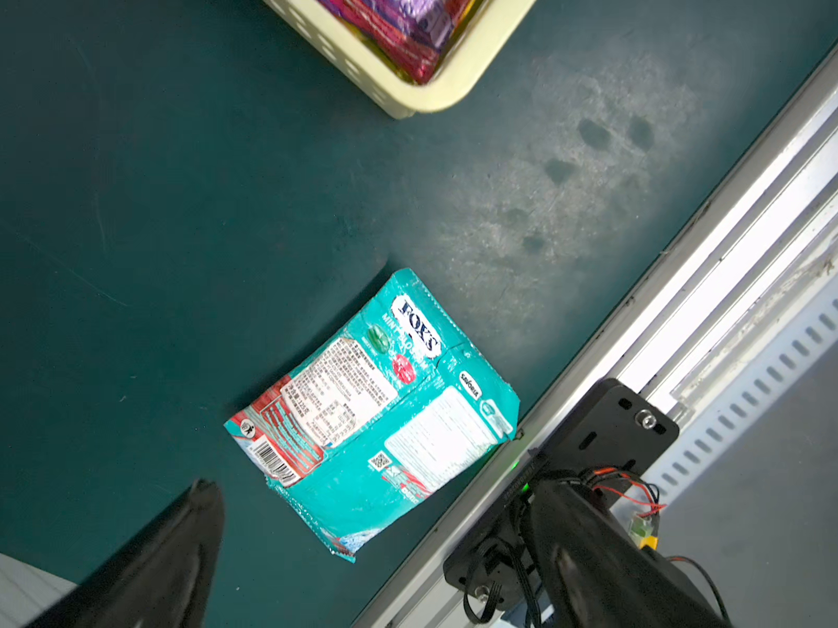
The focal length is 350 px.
the teal packet depth along approach from fingertips: 10.7 cm
the pale yellow basket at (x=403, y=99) in-plane TCP correction: right by 0.8 cm / up by 9.2 cm
the teal packet left-right relation to gripper: right
gripper advance to level with the pale yellow basket: 7.3 cm
